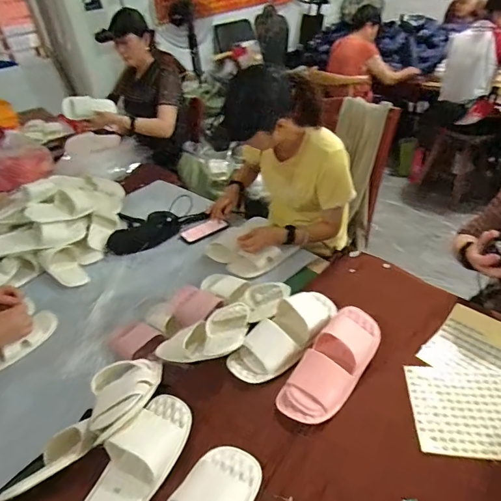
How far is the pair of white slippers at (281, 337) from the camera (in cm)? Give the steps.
Edge pixels: (240, 380), (325, 296)
Physical size across the line of sight ≈ 24.0 cm
Apparent size = sqrt((325 - 240)^2 + (380 - 296)^2) = 120 px
Focal length ≈ 390 px
Distance from the camera = focal length * physical size / apparent size = 390 * 24.0 / 120 = 78.0 cm
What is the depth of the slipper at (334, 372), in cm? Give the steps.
Edge pixels: (367, 313), (295, 420)
Physical size across the line of sight ≈ 24.0 cm
Apparent size = sqrt((367 - 295)^2 + (420 - 313)^2) = 129 px
Distance from the camera = focal length * physical size / apparent size = 390 * 24.0 / 129 = 72.6 cm
